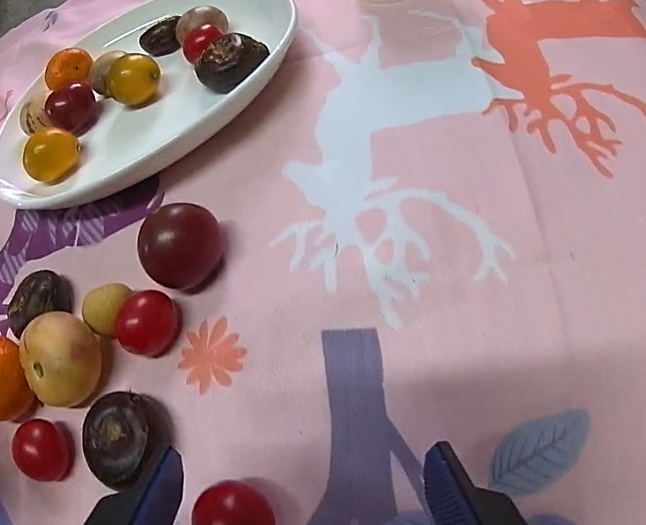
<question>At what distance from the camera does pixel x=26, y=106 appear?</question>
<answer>0.295 m, roughly.</answer>
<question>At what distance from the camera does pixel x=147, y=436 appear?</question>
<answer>0.162 m, roughly.</answer>
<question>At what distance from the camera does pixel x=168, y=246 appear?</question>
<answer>0.194 m, roughly.</answer>
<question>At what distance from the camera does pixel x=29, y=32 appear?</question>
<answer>0.493 m, roughly.</answer>
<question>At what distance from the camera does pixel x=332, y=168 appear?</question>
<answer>0.233 m, roughly.</answer>
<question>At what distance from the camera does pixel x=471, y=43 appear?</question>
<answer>0.260 m, roughly.</answer>
